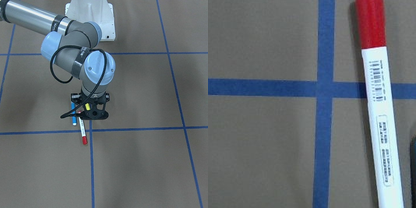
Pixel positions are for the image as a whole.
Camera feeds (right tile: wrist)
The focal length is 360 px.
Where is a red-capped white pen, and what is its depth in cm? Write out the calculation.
Location: (380, 111)
Endpoints: (368, 111), (393, 109)
Apparent size = sqrt((393 - 368)^2 + (111 - 109)^2) = 25 px
Physical size: about 1.5 cm
Distance from the camera = focal length * physical size / apparent size = 360 * 1.5 / 25 = 21.6 cm
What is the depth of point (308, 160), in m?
0.225
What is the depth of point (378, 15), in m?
0.206
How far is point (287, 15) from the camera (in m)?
0.212
